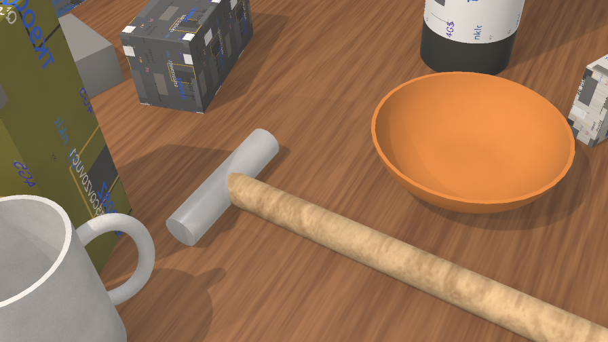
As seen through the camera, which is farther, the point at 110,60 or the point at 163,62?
the point at 110,60

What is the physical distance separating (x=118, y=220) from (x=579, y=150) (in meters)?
0.366

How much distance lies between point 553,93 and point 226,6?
31.1 cm

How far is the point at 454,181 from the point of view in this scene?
0.453 m

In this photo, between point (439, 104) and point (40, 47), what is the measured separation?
1.031ft

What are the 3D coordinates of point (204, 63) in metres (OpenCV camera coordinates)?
(-0.088, -0.095, 0.514)

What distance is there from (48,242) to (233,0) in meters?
0.304

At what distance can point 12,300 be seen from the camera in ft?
0.885

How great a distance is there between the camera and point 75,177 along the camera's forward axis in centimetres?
36.5

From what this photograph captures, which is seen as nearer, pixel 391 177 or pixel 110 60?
pixel 391 177

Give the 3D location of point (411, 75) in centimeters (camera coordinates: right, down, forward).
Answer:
(10.4, -9.2, 55.9)

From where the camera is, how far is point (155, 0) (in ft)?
1.734

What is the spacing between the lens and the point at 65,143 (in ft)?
1.149

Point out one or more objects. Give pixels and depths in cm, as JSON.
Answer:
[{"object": "box", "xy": [185, 49], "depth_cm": 48.3}, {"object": "hammer", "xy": [368, 247], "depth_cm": 38.8}, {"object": "bowl", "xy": [471, 141], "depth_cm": 48.4}, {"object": "mug", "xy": [69, 281], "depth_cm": 29.4}]

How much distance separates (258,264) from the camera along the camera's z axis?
0.411 meters

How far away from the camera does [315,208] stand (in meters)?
0.411

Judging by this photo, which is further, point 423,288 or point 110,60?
point 110,60

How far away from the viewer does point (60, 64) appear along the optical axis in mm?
336
